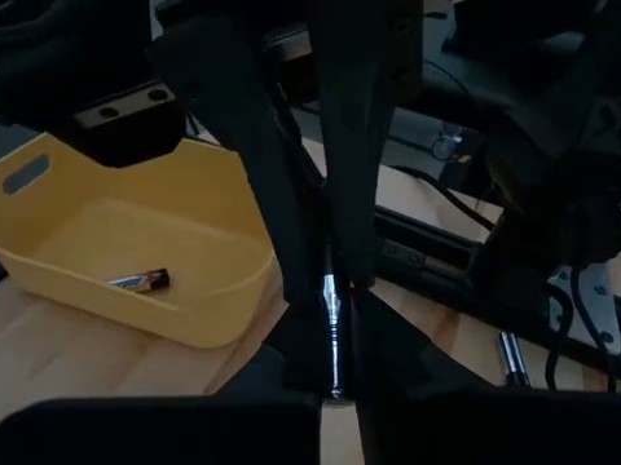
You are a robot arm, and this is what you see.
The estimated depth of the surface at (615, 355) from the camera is 0.316 m.
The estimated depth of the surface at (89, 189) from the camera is 0.360 m.
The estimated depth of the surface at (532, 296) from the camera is 0.327 m.
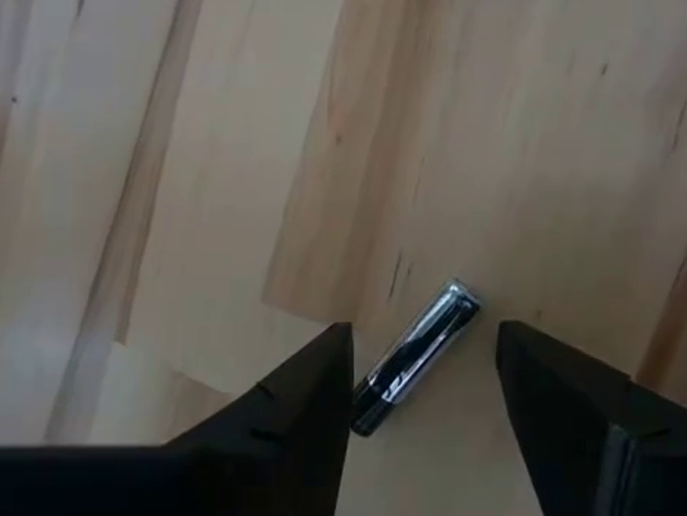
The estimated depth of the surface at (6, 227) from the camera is 0.170 m.
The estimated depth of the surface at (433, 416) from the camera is 0.114 m.
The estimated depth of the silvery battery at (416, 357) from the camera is 0.113 m.
